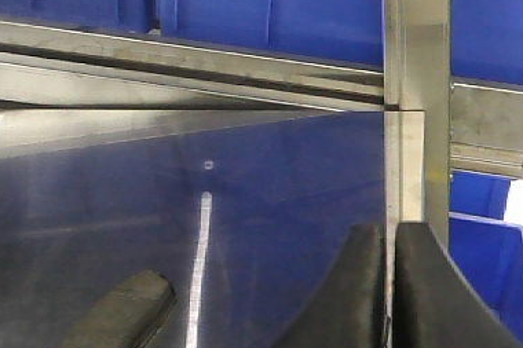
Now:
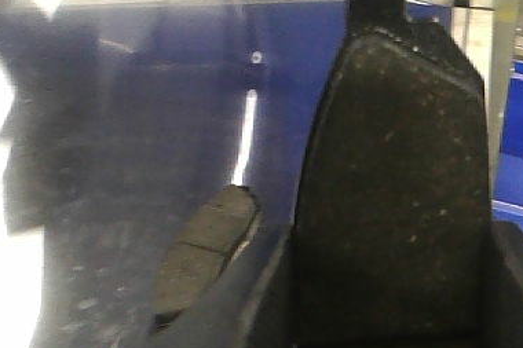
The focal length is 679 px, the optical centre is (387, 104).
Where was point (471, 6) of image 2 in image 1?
[402, 109]
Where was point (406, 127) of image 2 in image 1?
moved
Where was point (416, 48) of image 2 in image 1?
moved
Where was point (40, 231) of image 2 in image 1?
out of view
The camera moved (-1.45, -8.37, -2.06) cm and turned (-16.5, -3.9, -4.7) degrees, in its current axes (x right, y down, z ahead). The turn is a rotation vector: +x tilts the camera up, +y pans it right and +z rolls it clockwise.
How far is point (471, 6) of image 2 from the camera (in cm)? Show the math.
Same point in image 1: (402, 109)
Lens distortion: small
Corrected for the turn = (402, 109) rotated by (16.5, 3.9, 4.7) degrees = (458, -89)
Shift in y = -89 - 6 = -95 px
Pixels from centre = -89 - 104 = -193 px
Depth = (focal length * move down - pixels from centre * move ahead) / shift = (679 * (-8.37) - (-193) * (-2.06)) / (-95) = (-5683.23 - 397.58) / (-95) = -6080.81 / (-95) = 64.0 cm
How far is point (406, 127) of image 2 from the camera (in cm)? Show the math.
Same point in image 1: it moved, so can't triangulate
Depth by eye ~ 11.4 cm
